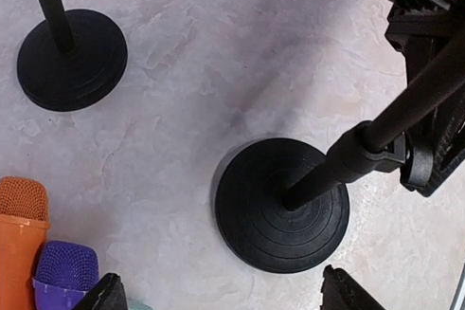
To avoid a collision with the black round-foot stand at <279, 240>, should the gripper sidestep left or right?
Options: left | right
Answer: left
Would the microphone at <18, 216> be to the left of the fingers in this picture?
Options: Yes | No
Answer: Yes
